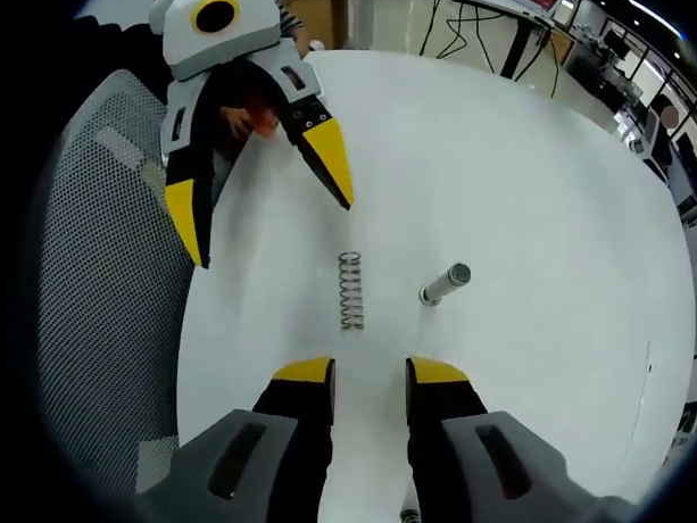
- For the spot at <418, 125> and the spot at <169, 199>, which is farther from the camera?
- The spot at <418, 125>
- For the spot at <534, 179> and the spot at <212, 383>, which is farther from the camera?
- The spot at <534, 179>
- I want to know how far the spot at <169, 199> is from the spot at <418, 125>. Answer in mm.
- 238 mm
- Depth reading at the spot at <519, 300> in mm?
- 157 mm
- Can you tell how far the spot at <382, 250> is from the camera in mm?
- 178 mm
